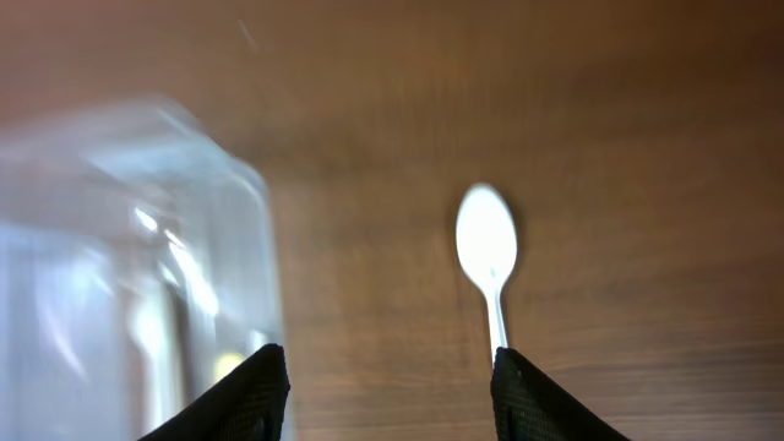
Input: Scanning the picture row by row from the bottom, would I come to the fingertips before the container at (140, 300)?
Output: Yes.
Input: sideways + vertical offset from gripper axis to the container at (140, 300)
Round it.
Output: Left by 0.19 m, then down by 0.11 m.
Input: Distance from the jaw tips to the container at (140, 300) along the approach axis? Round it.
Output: Roughly 0.18 m.
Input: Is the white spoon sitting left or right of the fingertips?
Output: Right.
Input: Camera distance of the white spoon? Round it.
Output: Roughly 0.26 m.
